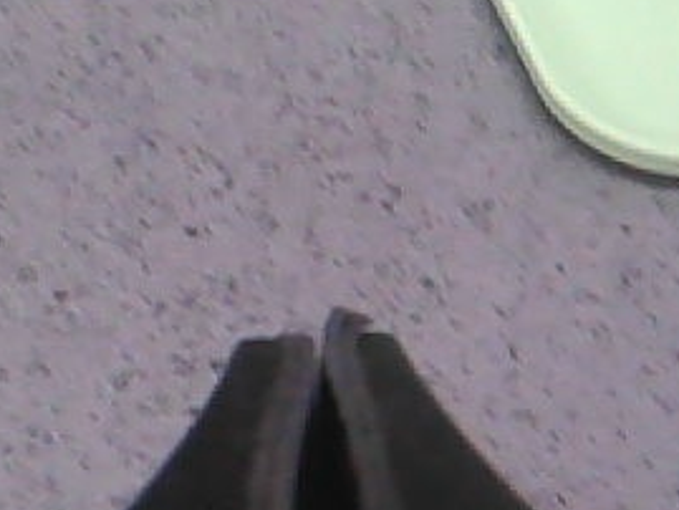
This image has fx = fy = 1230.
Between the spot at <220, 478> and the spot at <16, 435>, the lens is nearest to the spot at <220, 478>.
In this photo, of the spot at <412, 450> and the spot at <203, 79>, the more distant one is the spot at <203, 79>.
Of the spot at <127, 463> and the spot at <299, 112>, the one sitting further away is the spot at <299, 112>.
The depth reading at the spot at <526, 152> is 290 mm.
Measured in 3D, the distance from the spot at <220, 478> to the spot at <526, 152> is 209 mm.
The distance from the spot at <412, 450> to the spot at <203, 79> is 218 mm.
